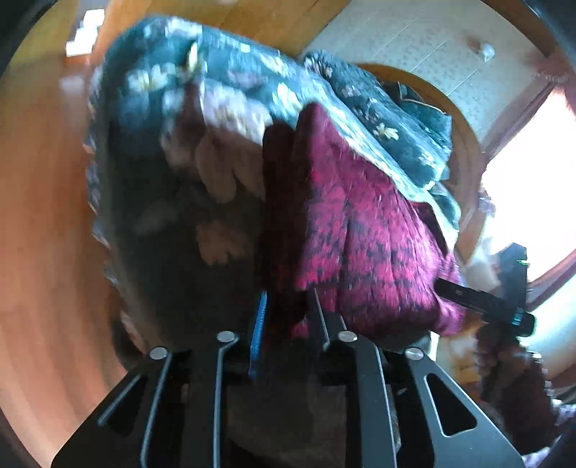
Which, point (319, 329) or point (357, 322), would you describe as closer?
point (319, 329)

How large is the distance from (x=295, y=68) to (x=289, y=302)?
1.17m

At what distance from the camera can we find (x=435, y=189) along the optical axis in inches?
47.55

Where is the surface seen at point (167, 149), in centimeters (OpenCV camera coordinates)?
(-12.4, -9.3, 19.0)

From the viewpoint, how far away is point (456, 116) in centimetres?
117.4

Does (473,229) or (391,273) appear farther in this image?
(473,229)

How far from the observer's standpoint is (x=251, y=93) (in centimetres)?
36.7

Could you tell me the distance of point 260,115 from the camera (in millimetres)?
338

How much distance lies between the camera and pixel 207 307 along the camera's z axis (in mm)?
150

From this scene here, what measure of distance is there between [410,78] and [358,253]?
2.08 meters

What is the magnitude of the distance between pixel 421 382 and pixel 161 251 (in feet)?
0.59

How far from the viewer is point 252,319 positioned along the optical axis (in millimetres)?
89

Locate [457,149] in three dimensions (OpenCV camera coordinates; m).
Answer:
(1.340, -0.714, 1.266)

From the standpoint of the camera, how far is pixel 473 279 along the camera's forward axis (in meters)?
1.43

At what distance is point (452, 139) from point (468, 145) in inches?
5.71

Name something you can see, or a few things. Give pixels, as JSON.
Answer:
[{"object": "bright window", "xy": [532, 187]}]

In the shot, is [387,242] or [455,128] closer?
[387,242]

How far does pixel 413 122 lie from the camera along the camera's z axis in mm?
1173
